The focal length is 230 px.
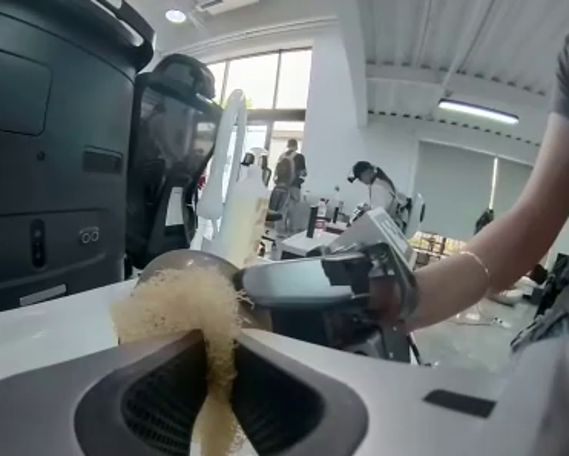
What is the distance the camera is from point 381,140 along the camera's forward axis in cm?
416.2

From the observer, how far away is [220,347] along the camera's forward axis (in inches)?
3.65

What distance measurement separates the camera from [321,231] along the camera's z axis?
57.40 inches

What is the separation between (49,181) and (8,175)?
0.07 metres

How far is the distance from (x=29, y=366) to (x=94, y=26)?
0.55m

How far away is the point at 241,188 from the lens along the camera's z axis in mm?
482

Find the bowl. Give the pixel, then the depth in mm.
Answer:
(183, 261), 142 mm

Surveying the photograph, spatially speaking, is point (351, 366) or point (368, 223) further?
point (368, 223)

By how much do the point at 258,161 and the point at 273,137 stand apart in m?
4.85

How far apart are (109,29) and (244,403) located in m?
0.59

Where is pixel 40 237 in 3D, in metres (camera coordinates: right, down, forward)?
(-0.401, 0.021, 0.247)

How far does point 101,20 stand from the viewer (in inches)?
9.48

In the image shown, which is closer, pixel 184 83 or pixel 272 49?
pixel 184 83

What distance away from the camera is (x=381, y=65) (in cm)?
274.6

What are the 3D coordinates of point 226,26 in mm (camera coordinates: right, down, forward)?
(-1005, -4565, 4099)

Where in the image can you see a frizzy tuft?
(177,310)

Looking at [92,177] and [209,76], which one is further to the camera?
[209,76]

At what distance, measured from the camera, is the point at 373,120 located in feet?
13.55

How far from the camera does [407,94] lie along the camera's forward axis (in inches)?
132.07
